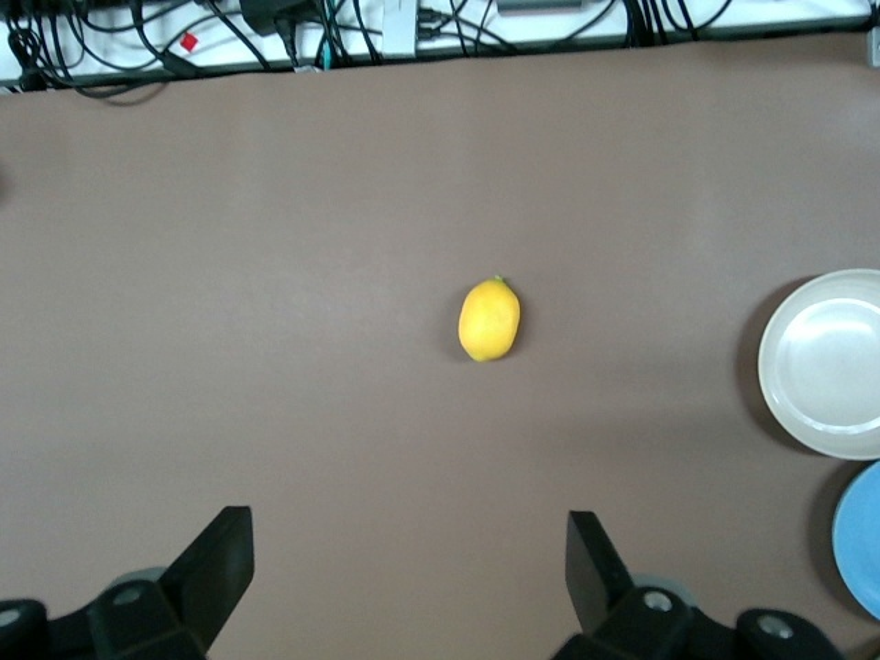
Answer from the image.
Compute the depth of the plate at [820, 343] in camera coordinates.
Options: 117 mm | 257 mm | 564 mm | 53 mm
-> 564 mm
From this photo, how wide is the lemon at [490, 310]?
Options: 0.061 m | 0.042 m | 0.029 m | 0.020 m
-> 0.061 m
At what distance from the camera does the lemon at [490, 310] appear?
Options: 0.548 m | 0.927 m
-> 0.548 m
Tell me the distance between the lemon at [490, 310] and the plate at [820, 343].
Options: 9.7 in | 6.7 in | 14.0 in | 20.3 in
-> 14.0 in
